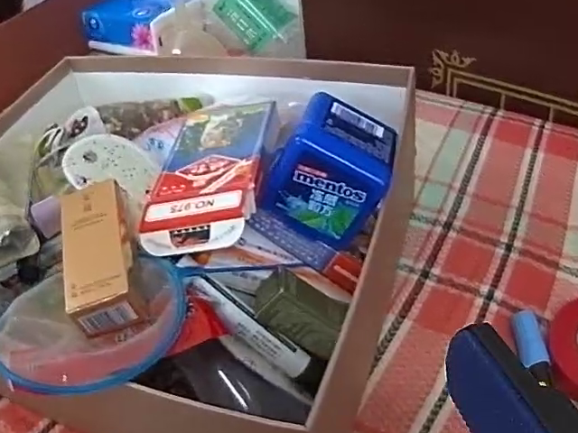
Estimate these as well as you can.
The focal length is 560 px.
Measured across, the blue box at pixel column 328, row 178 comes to 5.4 cm.
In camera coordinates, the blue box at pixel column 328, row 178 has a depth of 26.2 cm.
